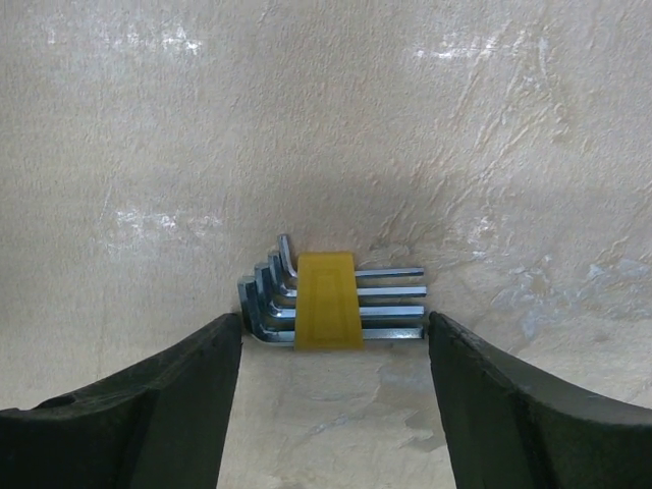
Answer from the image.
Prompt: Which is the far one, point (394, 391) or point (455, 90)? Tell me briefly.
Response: point (394, 391)

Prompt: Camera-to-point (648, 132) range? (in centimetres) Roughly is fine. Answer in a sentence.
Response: I'd estimate 12 centimetres.

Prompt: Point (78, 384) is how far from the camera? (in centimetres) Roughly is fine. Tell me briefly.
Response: 17 centimetres or so.

